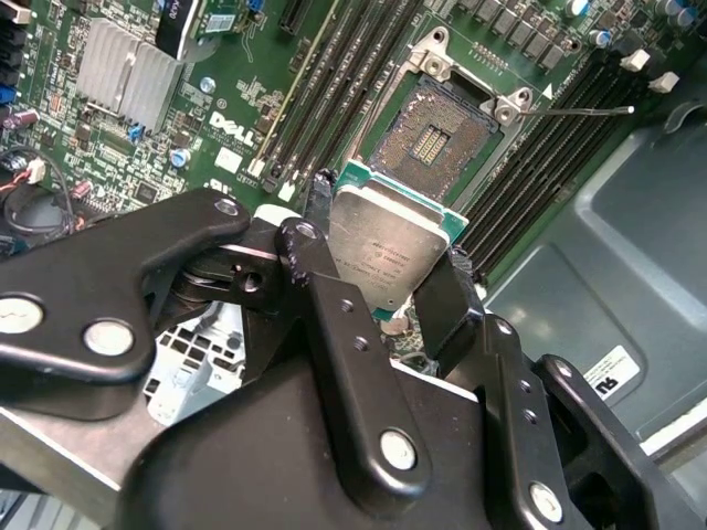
* **spatial distance the spot at 256,266 to the cpu at 388,236:** 2.0 inches
* **depth margin the cpu at 388,236 over the spot at 568,388:** 1.5 inches
* **camera range to the spot at 185,292:** 4.0 inches
* **nearest to cam (the spot at 256,266|the spot at 66,42):** the spot at 256,266
